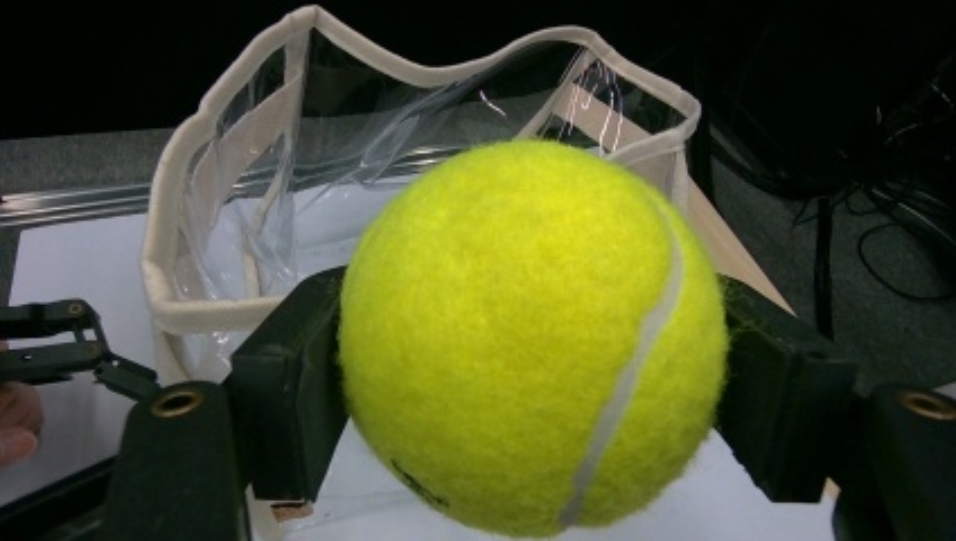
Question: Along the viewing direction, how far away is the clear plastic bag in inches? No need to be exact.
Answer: 12 inches.

